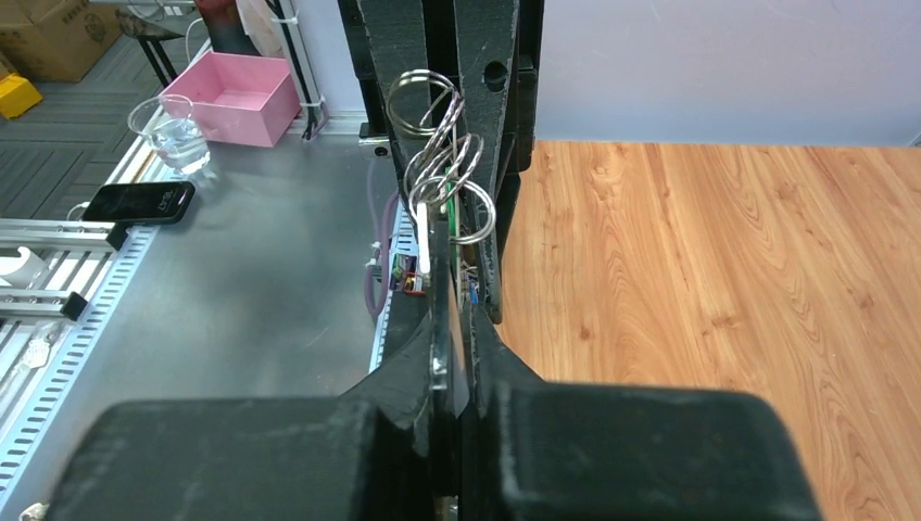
- How wide is the pink box, so I know how far to open the claw? I need it in cm.
- approximately 20.8 cm
- Determine whether the pink box or the phone is closer to the camera.
- the phone
- Please estimate the real-world length of the phone, taking its longest visible dimension. I need it in cm.
- approximately 14.9 cm
